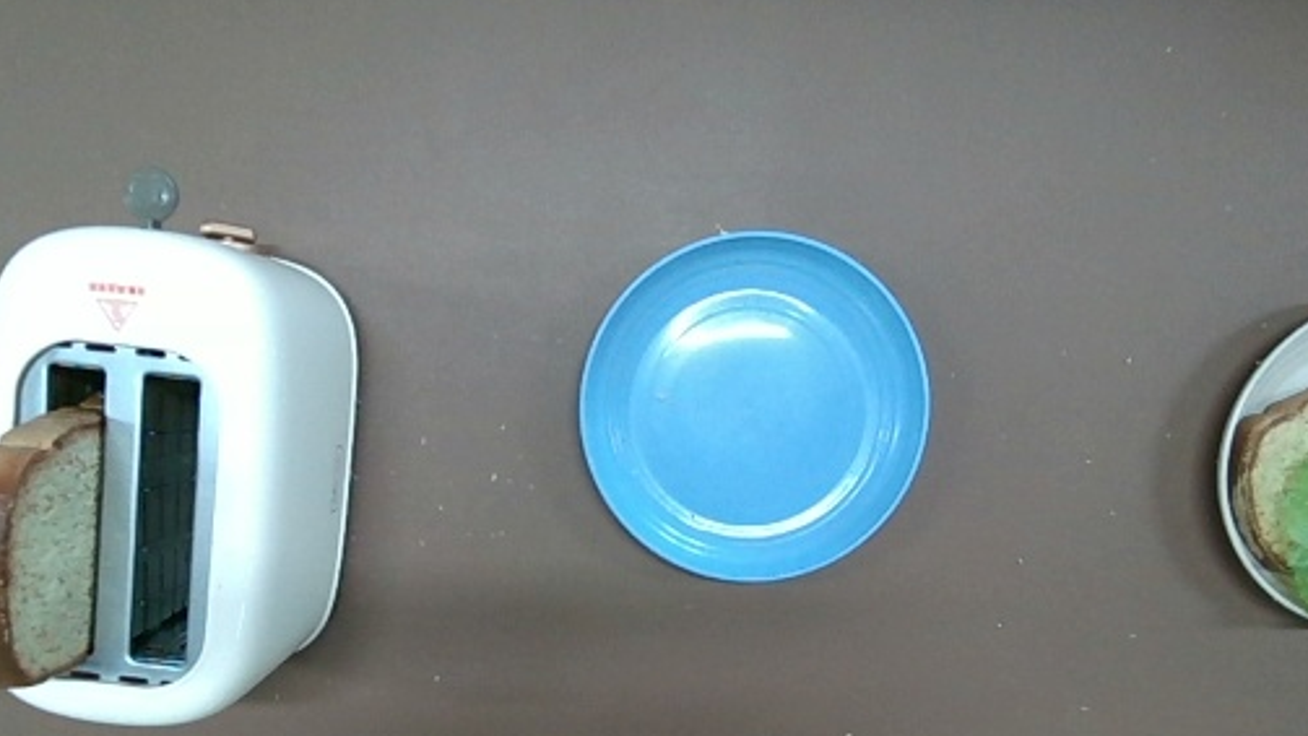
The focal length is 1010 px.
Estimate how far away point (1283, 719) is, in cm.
62.4
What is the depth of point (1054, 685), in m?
0.620
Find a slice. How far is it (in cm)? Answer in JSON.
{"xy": [24, 524], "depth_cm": 37.8}
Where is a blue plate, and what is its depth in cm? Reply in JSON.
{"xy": [752, 412], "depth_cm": 58.8}
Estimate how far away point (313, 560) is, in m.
0.528
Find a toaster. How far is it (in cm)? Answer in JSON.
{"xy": [217, 347], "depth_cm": 43.0}
